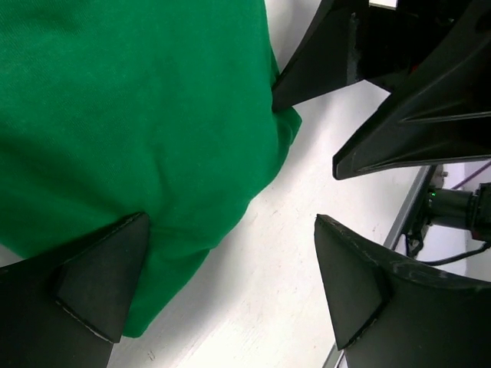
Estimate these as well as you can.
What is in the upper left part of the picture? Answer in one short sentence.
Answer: It is a piece of green fabric.
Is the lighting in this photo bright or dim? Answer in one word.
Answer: Bright
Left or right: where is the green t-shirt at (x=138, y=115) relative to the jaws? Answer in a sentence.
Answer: The green t-shirt at (x=138, y=115) lies to the gripper's left.
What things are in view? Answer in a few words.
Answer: Green cloth, black gripper fingers, white surface, cables
